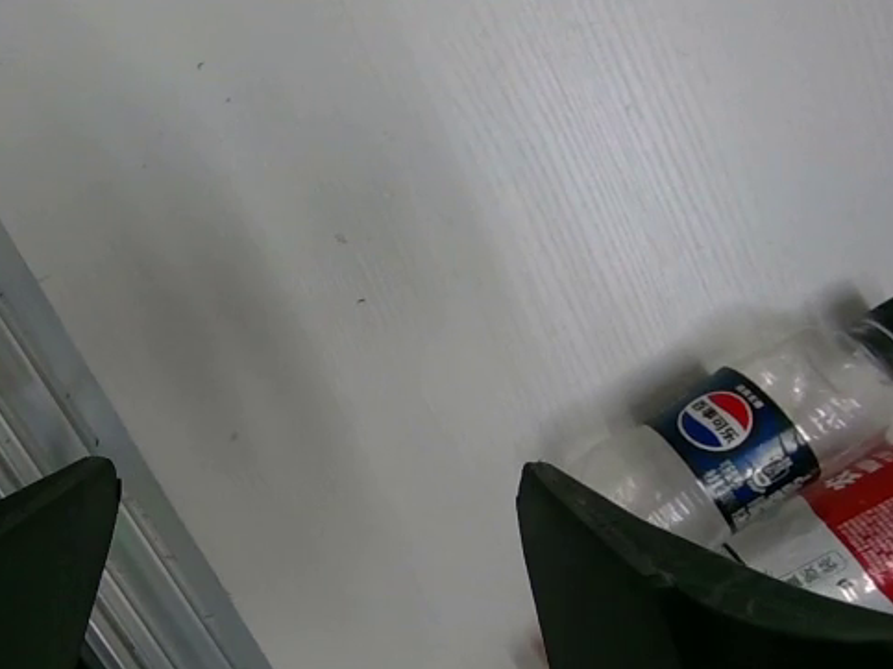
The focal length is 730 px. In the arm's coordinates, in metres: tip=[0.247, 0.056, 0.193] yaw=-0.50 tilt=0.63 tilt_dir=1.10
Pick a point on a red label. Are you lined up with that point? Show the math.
Red label: at (880, 507)
Spot straight below the gripper: (339, 330)
Error right in the picture ≈ 0.217 m
Error up in the picture ≈ -0.061 m
Picture right, in the arm's axes = (cos(yaw), sin(yaw)) = (cos(-0.50), sin(-0.50)) = (0.878, -0.479)
Picture up, in the arm's axes = (-sin(yaw), cos(yaw)) = (0.479, 0.878)
Move = error right × picture right + error up × picture up = 0.217 × (0.878, -0.479) + (-0.061) × (0.479, 0.878) = (0.161, -0.158) m
Goal = tip + move = (0.247, 0.056) + (0.161, -0.158) = (0.408, -0.102) m
Length of the move = √(0.161² + (-0.158)²) = 0.226 m
Lined up (within 0.02 m)? 0.226 ≥ 0.02, so no
